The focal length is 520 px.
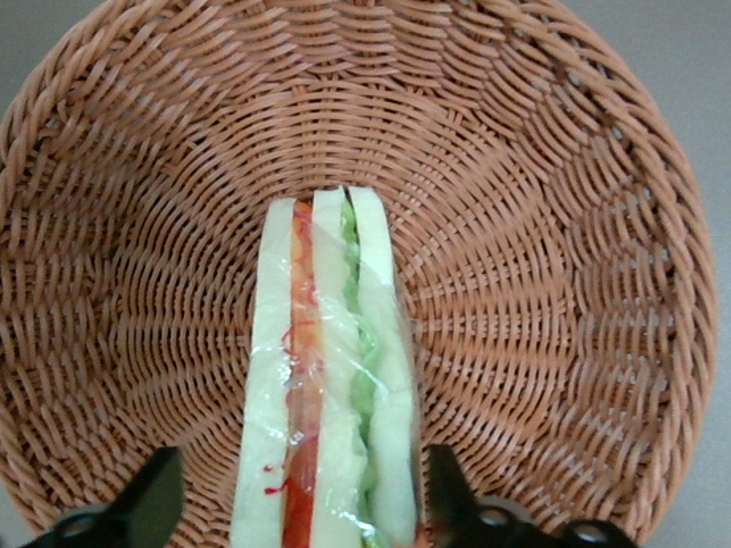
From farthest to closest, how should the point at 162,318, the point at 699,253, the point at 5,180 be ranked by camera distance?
the point at 162,318, the point at 5,180, the point at 699,253

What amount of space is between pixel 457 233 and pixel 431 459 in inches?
4.45

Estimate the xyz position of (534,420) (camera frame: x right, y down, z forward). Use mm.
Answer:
(75, 65, 224)

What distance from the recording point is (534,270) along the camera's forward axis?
22.2 cm

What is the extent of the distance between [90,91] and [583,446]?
246 millimetres

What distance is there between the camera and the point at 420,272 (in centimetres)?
22.9

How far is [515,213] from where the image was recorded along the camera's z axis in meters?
0.223

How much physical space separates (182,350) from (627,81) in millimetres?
216

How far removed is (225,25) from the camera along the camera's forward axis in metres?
0.208

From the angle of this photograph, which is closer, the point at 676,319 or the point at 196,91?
the point at 676,319

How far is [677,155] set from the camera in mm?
176

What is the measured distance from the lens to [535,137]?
0.209 metres

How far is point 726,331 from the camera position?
0.228 m

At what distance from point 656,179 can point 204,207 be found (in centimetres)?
18.6

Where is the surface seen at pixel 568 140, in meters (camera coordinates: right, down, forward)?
(0.079, -0.051, 0.199)

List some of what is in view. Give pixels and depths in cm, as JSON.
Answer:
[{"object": "sandwich", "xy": [303, 528], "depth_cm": 12.2}]

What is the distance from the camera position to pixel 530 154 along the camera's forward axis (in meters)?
0.217

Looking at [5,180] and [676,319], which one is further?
[5,180]
